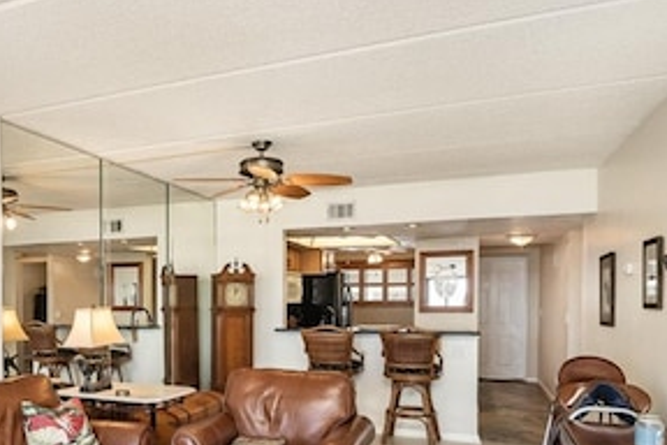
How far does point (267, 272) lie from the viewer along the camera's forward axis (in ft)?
21.4

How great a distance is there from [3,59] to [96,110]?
2.73 feet

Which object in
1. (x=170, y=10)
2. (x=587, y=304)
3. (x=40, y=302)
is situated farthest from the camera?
(x=587, y=304)

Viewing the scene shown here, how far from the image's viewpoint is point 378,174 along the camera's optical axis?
18.9ft

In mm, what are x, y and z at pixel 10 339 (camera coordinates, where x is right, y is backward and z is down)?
(-2085, -3542, 740)

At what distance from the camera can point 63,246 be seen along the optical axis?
4.39 metres

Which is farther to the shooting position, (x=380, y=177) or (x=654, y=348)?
(x=380, y=177)

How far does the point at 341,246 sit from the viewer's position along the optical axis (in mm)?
9301

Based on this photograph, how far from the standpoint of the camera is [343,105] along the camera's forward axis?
12.5ft

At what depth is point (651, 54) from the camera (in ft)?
11.1

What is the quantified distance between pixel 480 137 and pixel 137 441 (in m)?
3.10

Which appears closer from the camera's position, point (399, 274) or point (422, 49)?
point (422, 49)

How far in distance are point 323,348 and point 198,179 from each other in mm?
1915

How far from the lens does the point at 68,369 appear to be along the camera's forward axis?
4.08 metres

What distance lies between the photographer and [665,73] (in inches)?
144

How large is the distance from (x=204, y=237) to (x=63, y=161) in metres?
2.34

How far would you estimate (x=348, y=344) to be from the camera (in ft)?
18.5

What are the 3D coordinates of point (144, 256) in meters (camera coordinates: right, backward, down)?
(-1.74, -5.36, 0.30)

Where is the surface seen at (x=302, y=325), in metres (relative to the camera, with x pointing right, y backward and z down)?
(-0.39, -6.86, 1.17)

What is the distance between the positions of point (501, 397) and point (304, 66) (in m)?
6.78

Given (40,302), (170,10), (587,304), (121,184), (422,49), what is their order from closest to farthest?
1. (170,10)
2. (422,49)
3. (40,302)
4. (121,184)
5. (587,304)

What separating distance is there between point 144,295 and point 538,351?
682 centimetres

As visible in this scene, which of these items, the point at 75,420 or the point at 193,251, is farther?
the point at 193,251
